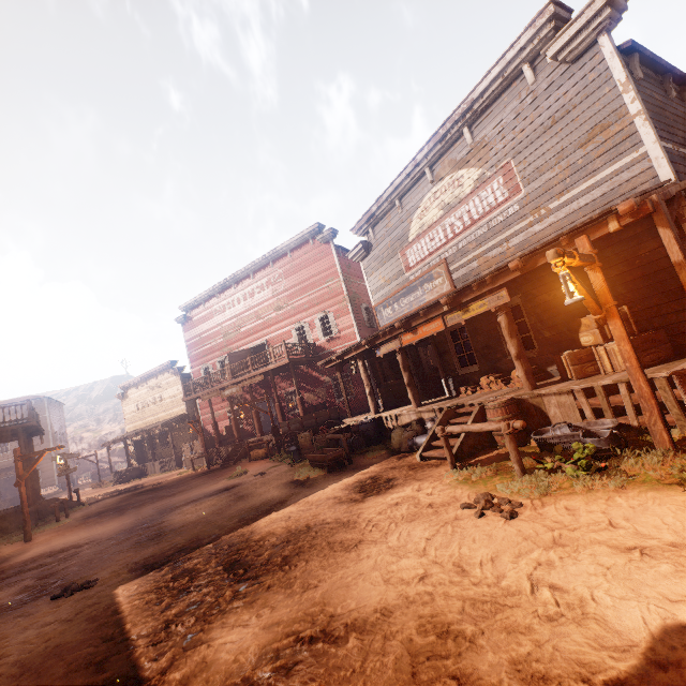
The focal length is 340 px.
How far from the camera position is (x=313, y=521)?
20.4 feet

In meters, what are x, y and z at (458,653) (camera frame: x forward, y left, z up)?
(2.50, -0.84, -2.26)

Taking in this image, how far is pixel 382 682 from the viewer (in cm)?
244

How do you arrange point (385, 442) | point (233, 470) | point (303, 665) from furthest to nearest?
point (233, 470)
point (385, 442)
point (303, 665)

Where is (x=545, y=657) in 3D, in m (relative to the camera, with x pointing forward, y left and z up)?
(2.27, -1.34, -2.08)

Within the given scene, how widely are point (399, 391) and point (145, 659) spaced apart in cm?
1127

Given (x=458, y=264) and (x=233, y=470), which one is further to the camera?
(x=233, y=470)

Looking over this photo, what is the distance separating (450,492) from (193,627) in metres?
4.02

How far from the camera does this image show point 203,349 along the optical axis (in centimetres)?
2789

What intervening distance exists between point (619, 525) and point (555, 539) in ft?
2.11

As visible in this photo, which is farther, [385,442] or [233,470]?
[233,470]

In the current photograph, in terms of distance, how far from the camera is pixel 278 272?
23734 mm

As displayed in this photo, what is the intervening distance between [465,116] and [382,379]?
9303 mm

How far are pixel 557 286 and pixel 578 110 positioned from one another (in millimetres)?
3820

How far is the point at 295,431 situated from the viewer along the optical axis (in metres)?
15.6

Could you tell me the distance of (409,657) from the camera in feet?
8.47

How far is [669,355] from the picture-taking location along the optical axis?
654 cm

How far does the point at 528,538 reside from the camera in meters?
3.76

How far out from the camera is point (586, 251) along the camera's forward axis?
5223 mm

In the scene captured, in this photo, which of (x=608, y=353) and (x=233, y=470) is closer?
(x=608, y=353)

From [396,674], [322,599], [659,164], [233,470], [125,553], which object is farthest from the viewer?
[233,470]

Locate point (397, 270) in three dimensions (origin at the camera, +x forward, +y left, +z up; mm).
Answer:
(13453, -2123, 2838)

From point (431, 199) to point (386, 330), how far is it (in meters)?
4.65
